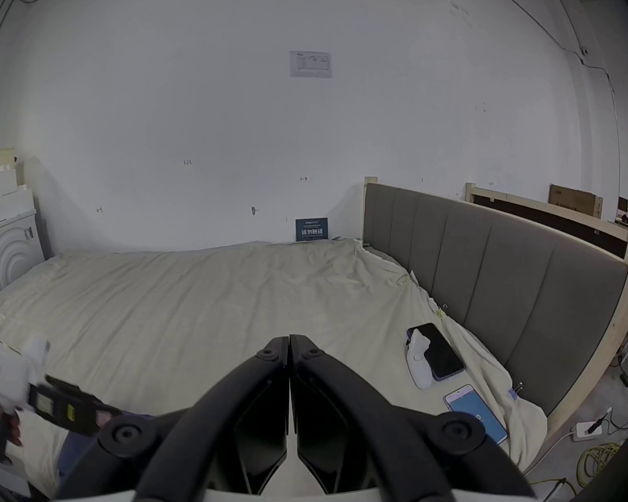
The picture puts the spot at pixel (173, 352) at a depth of 44.1 cm.
From the look of it, the spot at pixel (125, 404) is 28.0 cm from the camera.
The real-world distance between the spot at pixel (319, 378) and the spot at pixel (197, 48) is approximately 145.6 cm.
The distance from the camera to the spot at pixel (446, 250) is 60.9 cm.
